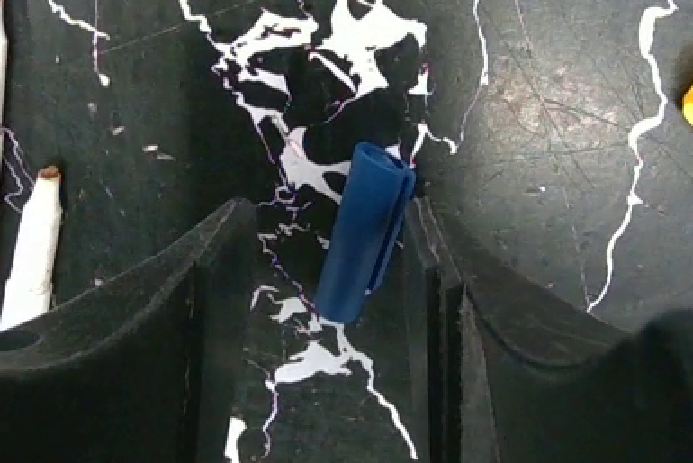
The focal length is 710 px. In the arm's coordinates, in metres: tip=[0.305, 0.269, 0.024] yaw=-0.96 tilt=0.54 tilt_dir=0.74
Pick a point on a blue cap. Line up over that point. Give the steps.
Blue cap: at (378, 188)
Going straight down, the gripper lands at: (330, 201)
Offset right in the image ≈ 0.011 m
Offset up in the image ≈ 0.006 m
Image right, in the arm's axes = (cos(yaw), sin(yaw)) = (cos(-0.96), sin(-0.96)) = (0.574, -0.819)
Image up, in the arm's axes = (-sin(yaw), cos(yaw)) = (0.819, 0.574)
Move = offset right · image right + offset up · image up = 0.011 · (0.574, -0.819) + 0.006 · (0.819, 0.574) = (0.011, -0.006) m
Goal = tip + move = (0.305, 0.269) + (0.011, -0.006) = (0.316, 0.263) m
Length of the move = √(0.011² + (-0.006)²) = 0.013 m
Already lined up (within 0.02 m)? 0.013 < 0.02, so yes
